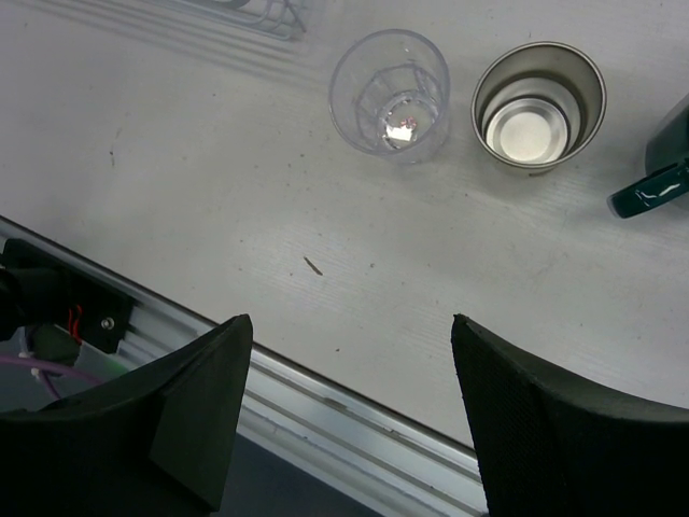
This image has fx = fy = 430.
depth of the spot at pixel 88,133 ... 47 centimeters.
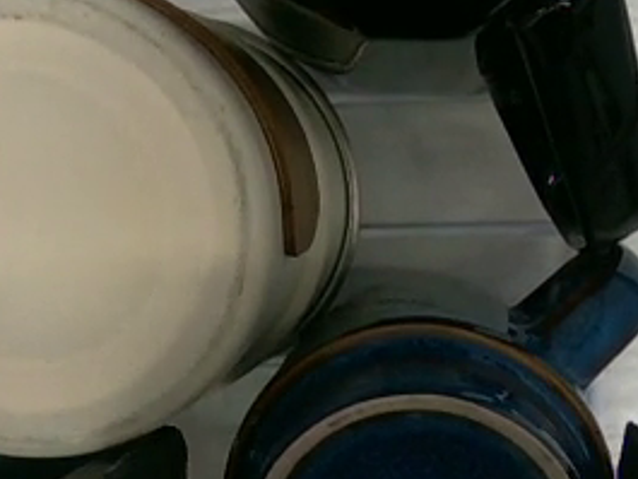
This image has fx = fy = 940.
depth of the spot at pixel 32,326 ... 13 centimeters.
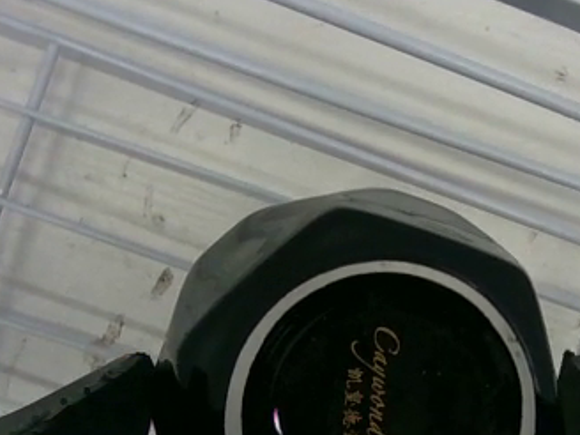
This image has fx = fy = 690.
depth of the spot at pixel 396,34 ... 23 centimeters.
